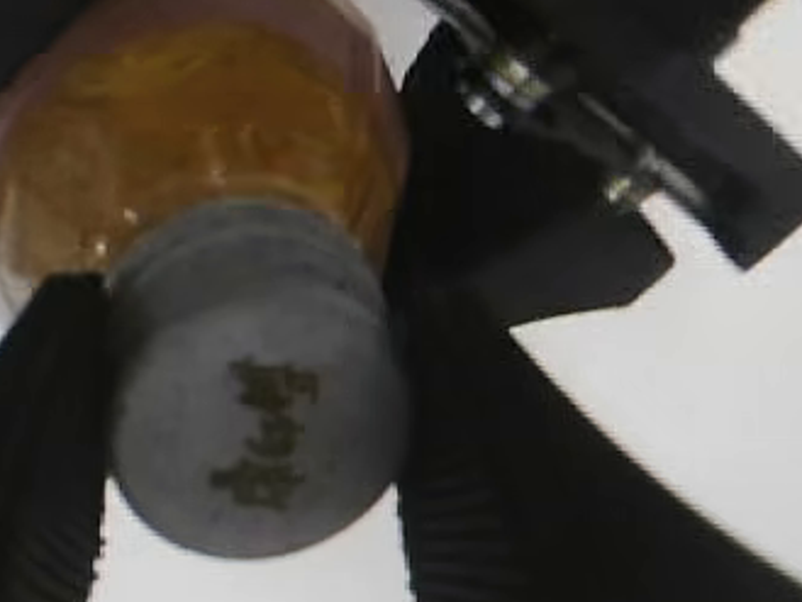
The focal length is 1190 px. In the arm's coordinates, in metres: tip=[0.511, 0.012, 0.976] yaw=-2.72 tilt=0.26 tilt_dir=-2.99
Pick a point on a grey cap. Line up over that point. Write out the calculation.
Grey cap: pixel (259, 413)
Going straight down, the gripper lands at: (260, 376)
Error right in the image: about -0.004 m
Error up in the image: about 0.008 m (measured in the arm's xy plane; from this camera angle, the point appears below the landing spot)
Image right, in the arm's axes = (cos(yaw), sin(yaw)) = (cos(-2.72), sin(-2.72)) = (-0.912, -0.409)
Image up, in the arm's axes = (-sin(yaw), cos(yaw)) = (0.409, -0.912)
Move = error right * image right + error up * image up = -0.004 * (-0.912, -0.409) + 0.008 * (0.409, -0.912) = (0.007, -0.006) m
Goal = tip + move = (0.511, 0.012) + (0.007, -0.006) = (0.518, 0.006) m
Length of the move = sqrt(0.007^2 + (-0.006)^2) = 0.009 m
Lined up already (within 0.02 m)? 0.009 < 0.02, so yes
